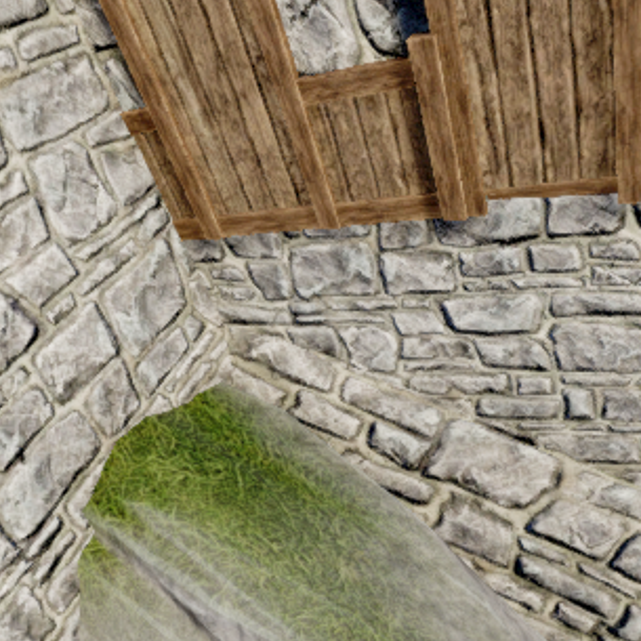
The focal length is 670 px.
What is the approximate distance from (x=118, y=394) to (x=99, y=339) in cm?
42

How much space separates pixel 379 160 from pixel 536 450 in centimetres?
271

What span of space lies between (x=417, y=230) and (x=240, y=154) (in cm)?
135

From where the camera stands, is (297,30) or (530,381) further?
(530,381)

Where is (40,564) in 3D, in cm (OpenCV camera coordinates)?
(-176, 157, 426)

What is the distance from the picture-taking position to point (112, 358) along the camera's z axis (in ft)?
16.1

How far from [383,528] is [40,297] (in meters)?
2.96

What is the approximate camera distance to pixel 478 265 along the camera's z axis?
4.73 m

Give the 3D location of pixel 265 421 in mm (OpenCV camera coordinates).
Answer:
(-451, 895, 5767)

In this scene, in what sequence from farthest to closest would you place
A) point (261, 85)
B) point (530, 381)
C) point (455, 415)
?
1. point (455, 415)
2. point (530, 381)
3. point (261, 85)

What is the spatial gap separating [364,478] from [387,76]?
10.2 feet

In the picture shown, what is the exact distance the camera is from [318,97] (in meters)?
4.46

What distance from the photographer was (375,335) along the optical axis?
5.47 m

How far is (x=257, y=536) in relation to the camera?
4586 mm

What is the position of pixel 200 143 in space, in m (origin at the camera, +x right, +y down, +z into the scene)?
(-0.82, -1.21, 5.04)

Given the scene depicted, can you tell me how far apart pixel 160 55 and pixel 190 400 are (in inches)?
99.5

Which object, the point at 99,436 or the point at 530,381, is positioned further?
the point at 530,381

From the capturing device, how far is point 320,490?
5253 mm

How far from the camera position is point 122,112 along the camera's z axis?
16.8ft

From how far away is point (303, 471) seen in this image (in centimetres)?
538

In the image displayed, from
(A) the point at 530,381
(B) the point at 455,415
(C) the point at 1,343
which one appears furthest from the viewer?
(B) the point at 455,415

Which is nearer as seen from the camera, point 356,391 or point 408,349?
point 408,349

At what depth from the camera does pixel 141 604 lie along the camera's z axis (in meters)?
4.44
